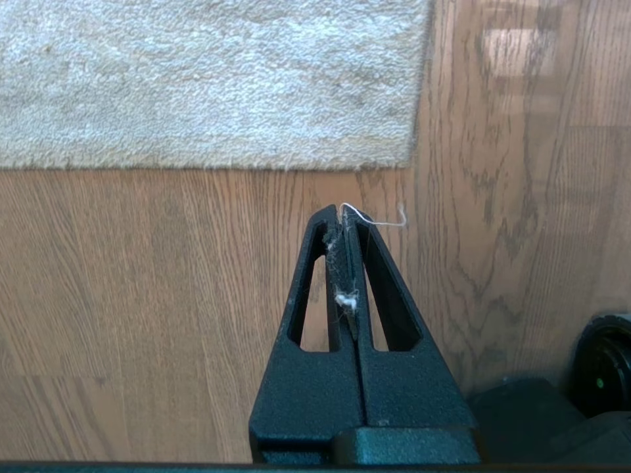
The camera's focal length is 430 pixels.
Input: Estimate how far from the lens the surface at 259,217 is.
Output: 45.8 centimeters
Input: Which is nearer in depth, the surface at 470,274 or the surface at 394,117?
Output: the surface at 394,117
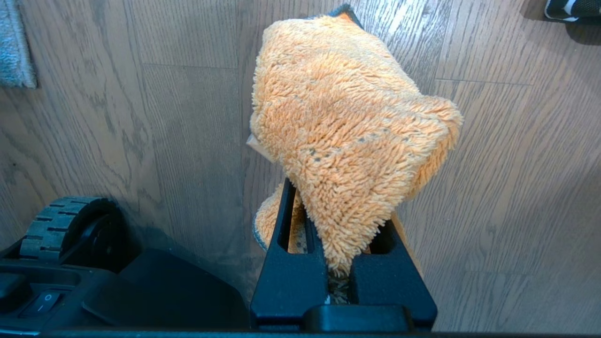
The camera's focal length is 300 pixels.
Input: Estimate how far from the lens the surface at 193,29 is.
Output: 37.4 centimeters
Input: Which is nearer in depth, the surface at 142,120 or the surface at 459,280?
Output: the surface at 142,120
